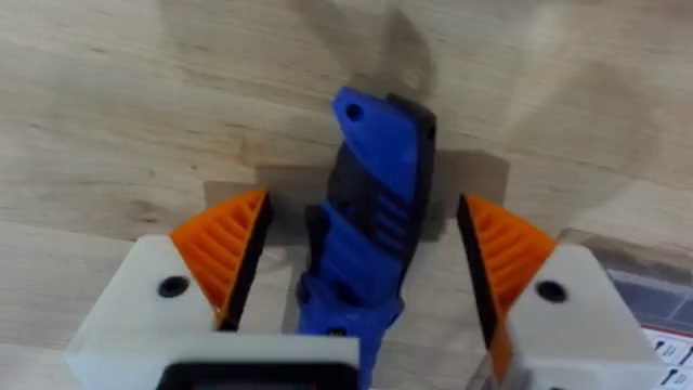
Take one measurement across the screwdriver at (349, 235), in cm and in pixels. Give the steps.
Actual size ≈ 5.2 cm
Edges: (307, 225), (415, 251)
Size in the image = √((415 - 307)² + (251 - 225)²) = 111 px
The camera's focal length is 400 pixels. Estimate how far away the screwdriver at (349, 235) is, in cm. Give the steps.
Distance from the camera = focal length × actual size / size in the image = 400 × 5.2 / 111 = 18.7 cm
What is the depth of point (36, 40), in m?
0.17
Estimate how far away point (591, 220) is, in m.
0.22
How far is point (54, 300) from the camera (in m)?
0.23
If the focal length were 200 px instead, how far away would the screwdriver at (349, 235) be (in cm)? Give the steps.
Distance from the camera = focal length × actual size / size in the image = 200 × 5.2 / 111 = 9.4 cm
